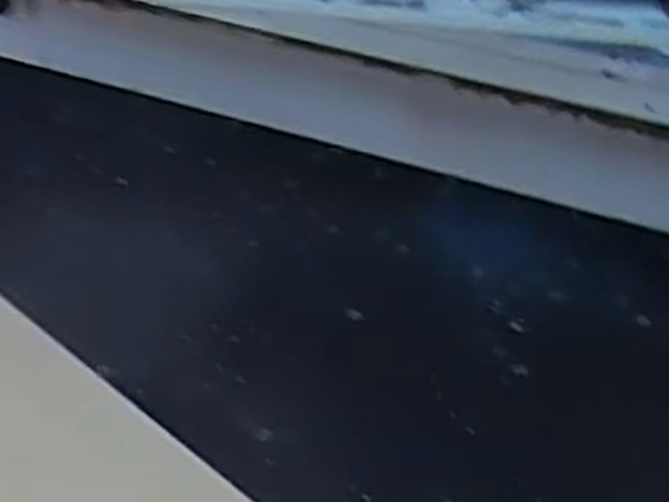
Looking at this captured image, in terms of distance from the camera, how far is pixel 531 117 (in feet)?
4.01

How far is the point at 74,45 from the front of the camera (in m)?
1.46

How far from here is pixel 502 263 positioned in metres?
0.84

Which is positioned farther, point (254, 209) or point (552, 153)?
point (552, 153)

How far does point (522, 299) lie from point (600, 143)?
452 mm

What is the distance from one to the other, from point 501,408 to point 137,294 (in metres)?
0.31

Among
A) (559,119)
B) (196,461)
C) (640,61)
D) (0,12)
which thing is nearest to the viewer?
(196,461)

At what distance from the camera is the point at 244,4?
811mm

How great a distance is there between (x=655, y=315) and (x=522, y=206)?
6.94 inches

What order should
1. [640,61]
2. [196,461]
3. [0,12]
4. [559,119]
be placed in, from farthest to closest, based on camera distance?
[0,12], [559,119], [640,61], [196,461]

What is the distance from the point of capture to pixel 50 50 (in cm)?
148.0

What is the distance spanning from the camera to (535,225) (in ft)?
2.91

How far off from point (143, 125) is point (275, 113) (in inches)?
15.85

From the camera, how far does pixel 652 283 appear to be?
818 mm

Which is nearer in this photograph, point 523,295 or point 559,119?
point 523,295

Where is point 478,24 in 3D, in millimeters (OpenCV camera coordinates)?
(112, -175, 743)

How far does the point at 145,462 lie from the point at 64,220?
0.32m

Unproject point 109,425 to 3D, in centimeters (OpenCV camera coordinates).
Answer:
(-15.4, 12.0, 68.0)

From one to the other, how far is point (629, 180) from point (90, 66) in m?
0.81

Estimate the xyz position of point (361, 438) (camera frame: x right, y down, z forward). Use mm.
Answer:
(20, 132, 692)

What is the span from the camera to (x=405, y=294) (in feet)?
2.67

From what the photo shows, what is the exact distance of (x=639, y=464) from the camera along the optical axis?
658mm

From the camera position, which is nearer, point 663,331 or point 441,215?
point 663,331
